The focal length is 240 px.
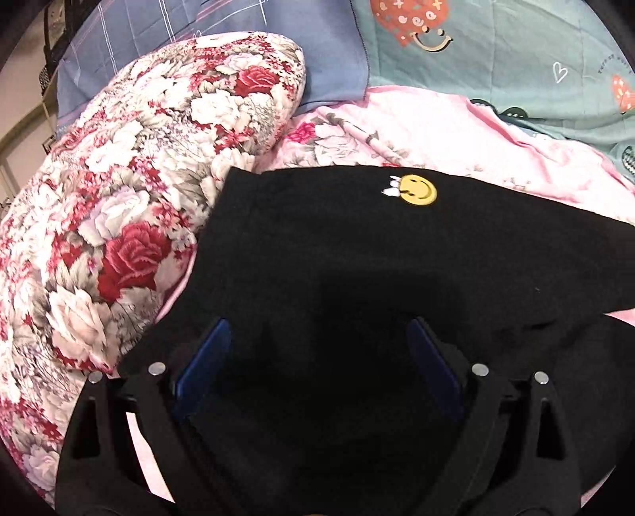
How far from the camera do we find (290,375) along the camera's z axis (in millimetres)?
145

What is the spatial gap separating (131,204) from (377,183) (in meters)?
0.24

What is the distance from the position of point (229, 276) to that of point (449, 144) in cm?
33.6

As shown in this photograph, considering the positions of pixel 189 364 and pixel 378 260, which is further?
pixel 378 260

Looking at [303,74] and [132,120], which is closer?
[132,120]

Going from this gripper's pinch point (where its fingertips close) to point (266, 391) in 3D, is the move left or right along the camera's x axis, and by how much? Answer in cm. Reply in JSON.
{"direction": "left", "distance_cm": 3.3}

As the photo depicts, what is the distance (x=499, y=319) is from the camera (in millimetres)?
142

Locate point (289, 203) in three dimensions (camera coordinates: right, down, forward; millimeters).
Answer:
(-25, -46, 222)

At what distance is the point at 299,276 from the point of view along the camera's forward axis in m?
0.18

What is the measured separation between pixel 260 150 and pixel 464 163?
277mm

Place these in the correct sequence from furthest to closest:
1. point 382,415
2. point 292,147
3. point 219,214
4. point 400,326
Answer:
1. point 292,147
2. point 219,214
3. point 400,326
4. point 382,415

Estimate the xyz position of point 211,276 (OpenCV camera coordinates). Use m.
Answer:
(-0.090, 0.020, 0.194)

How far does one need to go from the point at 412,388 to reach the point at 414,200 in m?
0.17

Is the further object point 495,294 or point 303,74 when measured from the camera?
point 303,74

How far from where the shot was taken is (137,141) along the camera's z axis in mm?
193

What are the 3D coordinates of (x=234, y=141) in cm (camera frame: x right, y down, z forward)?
(-9.6, -13.1, 25.3)

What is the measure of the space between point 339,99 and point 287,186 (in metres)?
0.26

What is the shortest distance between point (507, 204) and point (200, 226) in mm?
333

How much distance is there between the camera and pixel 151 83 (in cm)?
25.8

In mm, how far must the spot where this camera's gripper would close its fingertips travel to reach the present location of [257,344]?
58

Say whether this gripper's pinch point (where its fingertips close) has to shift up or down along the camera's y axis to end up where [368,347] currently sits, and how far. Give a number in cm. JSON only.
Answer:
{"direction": "down", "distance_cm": 2.7}

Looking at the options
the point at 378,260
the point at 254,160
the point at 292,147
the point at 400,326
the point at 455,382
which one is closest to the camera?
the point at 455,382

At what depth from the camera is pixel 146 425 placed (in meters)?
0.04

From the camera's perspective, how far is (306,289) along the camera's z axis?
17.9 centimetres

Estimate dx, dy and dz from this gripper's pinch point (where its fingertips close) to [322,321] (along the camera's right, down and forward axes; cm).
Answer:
(0.4, 1.2, 3.5)

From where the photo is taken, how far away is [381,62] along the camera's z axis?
1.275ft

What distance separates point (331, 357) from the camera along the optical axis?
0.490ft
